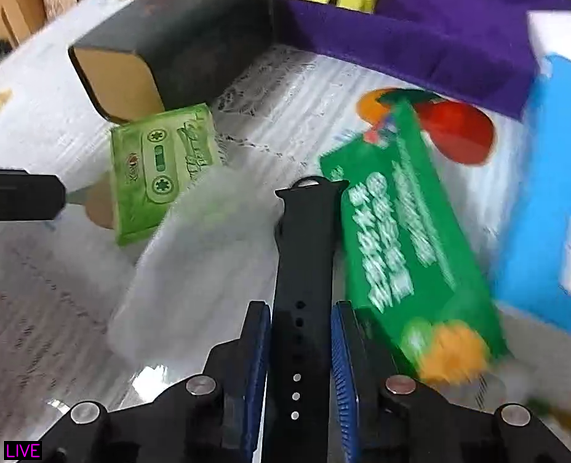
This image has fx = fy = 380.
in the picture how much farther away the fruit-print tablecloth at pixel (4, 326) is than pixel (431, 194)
approximately 27 mm
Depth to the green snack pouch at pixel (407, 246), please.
approximately 123 mm
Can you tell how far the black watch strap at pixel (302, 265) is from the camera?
approximately 132 mm
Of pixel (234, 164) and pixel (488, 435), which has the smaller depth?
pixel (488, 435)
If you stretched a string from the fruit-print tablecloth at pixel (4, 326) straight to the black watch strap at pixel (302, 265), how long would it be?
approximately 157 mm
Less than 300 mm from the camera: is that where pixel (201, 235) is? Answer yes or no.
yes
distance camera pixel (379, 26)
approximately 203 mm
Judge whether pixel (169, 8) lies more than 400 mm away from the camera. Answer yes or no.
no
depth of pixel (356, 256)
approximately 140 mm
